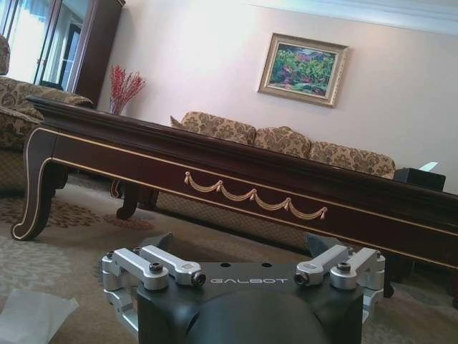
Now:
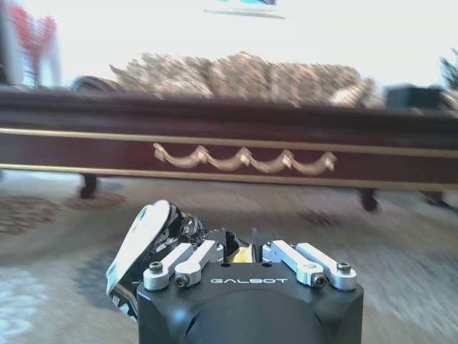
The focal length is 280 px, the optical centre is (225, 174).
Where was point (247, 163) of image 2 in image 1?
[252, 199]
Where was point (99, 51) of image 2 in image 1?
[168, 108]
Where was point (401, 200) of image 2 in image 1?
[425, 296]
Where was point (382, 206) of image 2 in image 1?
[399, 296]
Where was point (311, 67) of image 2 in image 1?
[348, 151]
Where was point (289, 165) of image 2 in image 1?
[288, 209]
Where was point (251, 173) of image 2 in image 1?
[254, 210]
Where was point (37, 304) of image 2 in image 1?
[62, 273]
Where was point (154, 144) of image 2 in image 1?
[186, 172]
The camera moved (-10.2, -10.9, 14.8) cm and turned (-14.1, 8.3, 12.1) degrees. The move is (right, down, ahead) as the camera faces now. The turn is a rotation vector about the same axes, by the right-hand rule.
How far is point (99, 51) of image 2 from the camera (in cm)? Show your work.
Same point in image 1: (168, 108)
Lens distortion: small
With the camera's turn undone = (168, 108) rotated by (14.1, -8.3, -12.1) degrees = (94, 45)
Disparity in y = 45 - 51 = -6 px, too small to triangulate
Depth ~ 254.4 cm
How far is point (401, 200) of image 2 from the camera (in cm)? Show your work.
Same point in image 1: (425, 296)
Lens distortion: small
With the camera's turn undone = (425, 296) rotated by (14.1, -8.3, -12.1) degrees = (372, 181)
Disparity in x = 372 - 401 = -29 px
Pixels from centre = 372 - 225 = 147 px
Depth = (focal length * move right - pixels from centre * move ahead) / disparity = (280 * (-10.2) - 147 * 14.8) / (-29) = (-2856 - 2175.6) / (-29) = -5031.6 / (-29) = 173.5 cm
